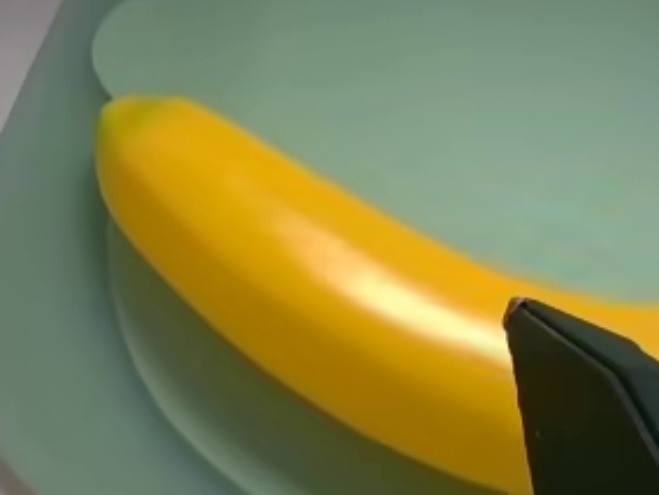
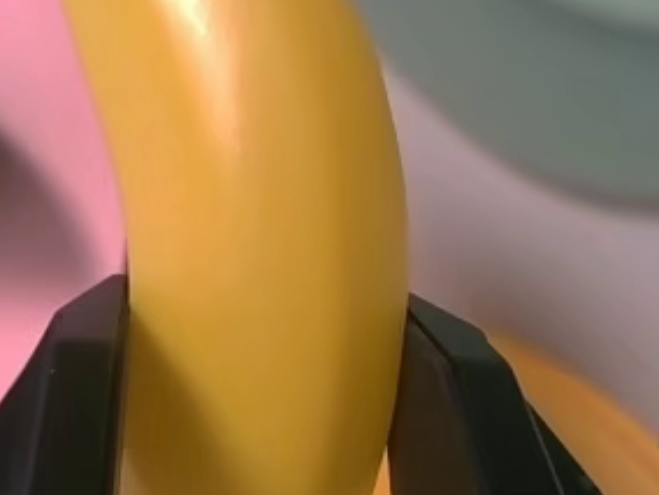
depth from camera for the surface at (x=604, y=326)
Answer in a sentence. That's 19.6 cm.
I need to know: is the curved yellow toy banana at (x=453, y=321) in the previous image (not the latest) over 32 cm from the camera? no
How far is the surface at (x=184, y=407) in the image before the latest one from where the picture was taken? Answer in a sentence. The depth is 17.4 cm.
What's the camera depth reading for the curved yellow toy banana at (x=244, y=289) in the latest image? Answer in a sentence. The depth is 10.8 cm.
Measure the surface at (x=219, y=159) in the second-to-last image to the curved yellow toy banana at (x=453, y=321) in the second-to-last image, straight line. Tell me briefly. Somewhere around 5.0 cm.
